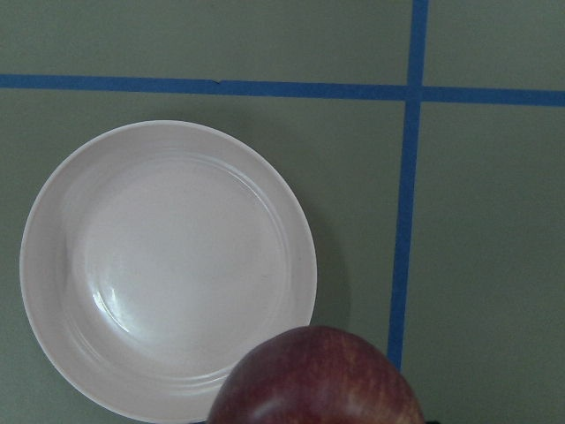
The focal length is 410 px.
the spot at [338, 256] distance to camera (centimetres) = 28.7
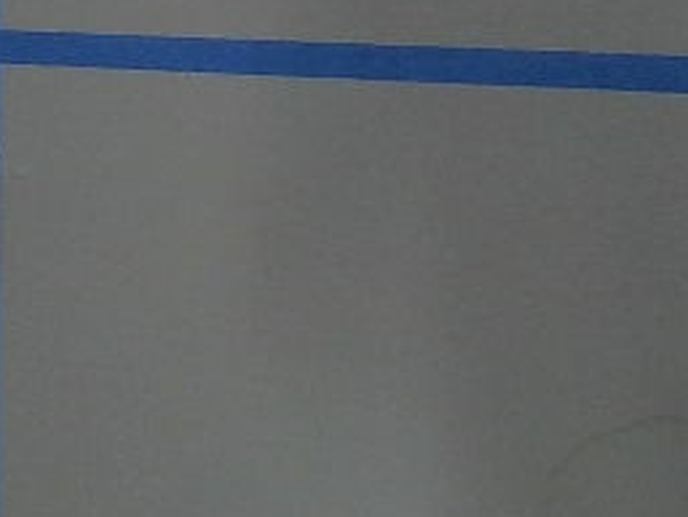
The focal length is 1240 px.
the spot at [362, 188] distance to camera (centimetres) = 34.6
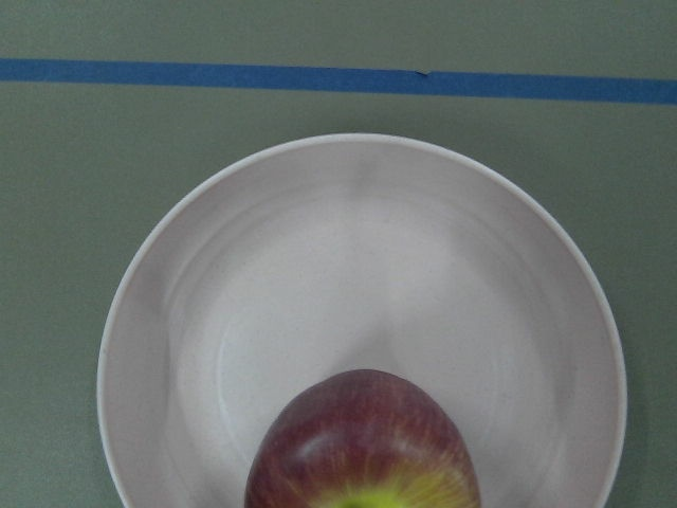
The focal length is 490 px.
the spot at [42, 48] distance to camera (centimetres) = 21.9
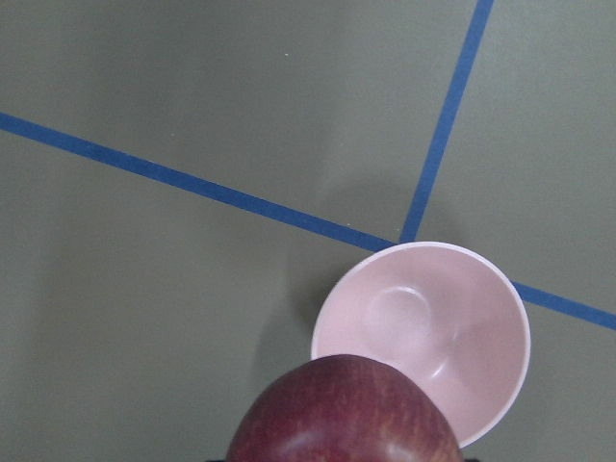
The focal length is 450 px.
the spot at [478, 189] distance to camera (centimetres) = 29.4
